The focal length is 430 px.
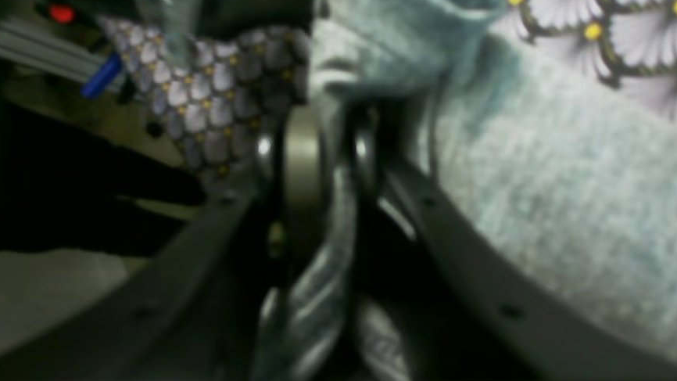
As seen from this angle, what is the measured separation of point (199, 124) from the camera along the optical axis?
322 mm

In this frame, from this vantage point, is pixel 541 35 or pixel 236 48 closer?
pixel 541 35

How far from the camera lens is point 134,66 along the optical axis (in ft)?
1.291

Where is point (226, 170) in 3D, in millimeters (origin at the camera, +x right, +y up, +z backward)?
(-78, 14, -296)

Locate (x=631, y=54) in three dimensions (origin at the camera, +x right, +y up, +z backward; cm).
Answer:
(11.5, 5.4, -16.7)

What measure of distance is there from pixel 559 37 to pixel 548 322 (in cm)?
16.6

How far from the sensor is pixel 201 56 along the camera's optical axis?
335mm

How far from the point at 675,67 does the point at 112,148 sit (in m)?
1.163

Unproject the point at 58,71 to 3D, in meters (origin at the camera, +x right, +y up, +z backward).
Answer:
(-0.532, 0.226, -0.788)

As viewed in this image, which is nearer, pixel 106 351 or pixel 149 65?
pixel 106 351

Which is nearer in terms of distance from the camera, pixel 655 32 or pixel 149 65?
pixel 655 32

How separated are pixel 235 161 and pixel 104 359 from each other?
0.251m

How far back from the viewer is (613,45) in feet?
0.560

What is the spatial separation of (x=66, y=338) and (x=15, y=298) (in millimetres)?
1820

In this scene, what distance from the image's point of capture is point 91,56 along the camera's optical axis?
80.4cm

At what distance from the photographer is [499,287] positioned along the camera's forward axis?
0.064 m

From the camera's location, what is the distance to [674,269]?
0.115 meters

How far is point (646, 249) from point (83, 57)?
3.047 ft

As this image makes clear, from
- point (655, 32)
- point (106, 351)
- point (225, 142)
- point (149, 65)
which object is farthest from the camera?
point (149, 65)

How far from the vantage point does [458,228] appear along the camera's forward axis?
80 millimetres

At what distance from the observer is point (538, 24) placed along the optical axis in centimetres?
19.0

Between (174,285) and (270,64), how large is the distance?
0.247 metres

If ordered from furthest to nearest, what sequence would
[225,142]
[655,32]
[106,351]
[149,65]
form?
[149,65]
[225,142]
[655,32]
[106,351]
